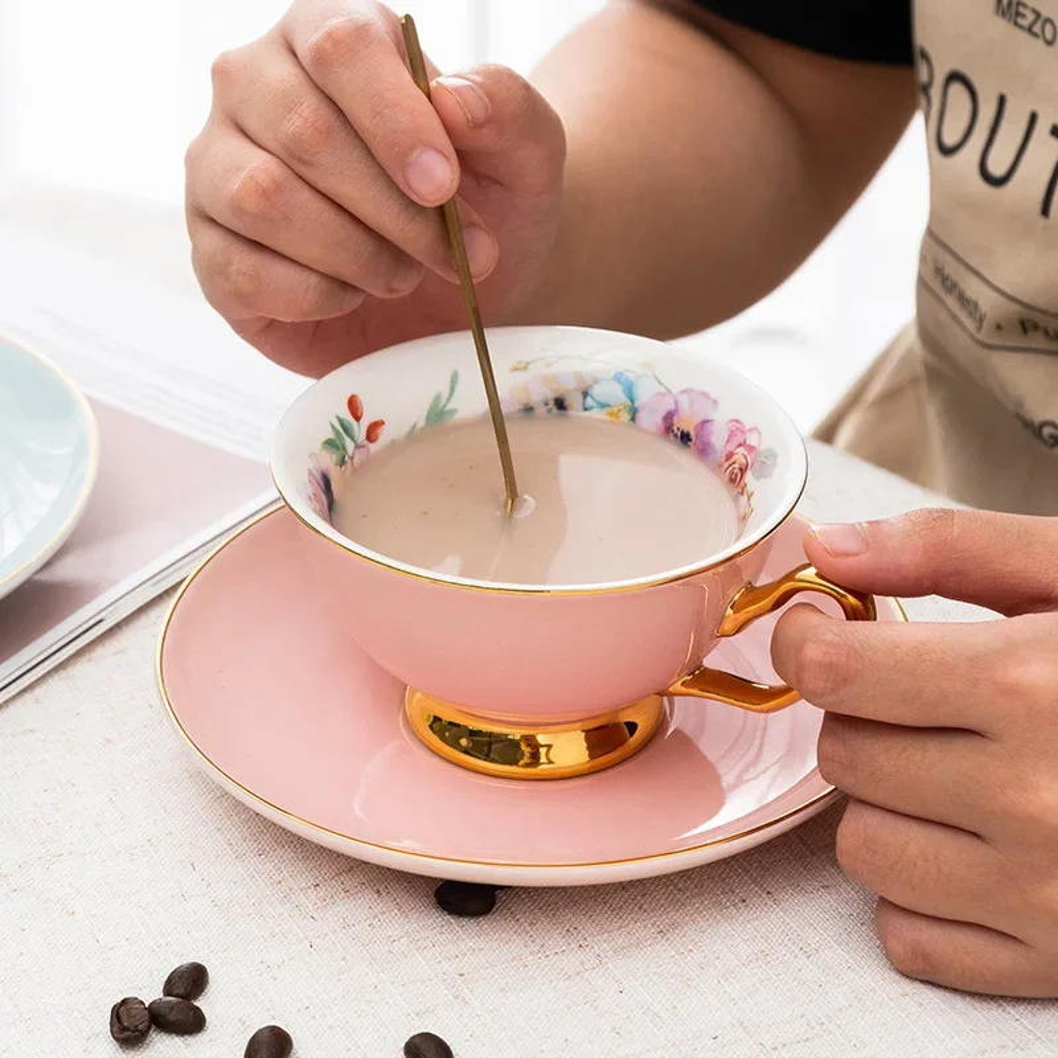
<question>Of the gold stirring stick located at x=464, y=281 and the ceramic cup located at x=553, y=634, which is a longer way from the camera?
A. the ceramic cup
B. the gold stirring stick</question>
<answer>B</answer>
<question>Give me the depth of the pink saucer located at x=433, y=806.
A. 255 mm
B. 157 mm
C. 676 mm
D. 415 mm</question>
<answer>D</answer>
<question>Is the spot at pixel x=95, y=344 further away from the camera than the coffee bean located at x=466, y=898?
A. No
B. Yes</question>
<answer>B</answer>
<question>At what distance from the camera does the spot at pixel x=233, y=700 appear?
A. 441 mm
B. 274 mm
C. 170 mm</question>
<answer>A</answer>
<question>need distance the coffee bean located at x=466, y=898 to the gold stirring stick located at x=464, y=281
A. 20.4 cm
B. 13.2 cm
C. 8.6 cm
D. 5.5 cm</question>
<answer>B</answer>
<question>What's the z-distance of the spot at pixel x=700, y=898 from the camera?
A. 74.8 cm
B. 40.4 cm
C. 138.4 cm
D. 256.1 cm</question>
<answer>B</answer>
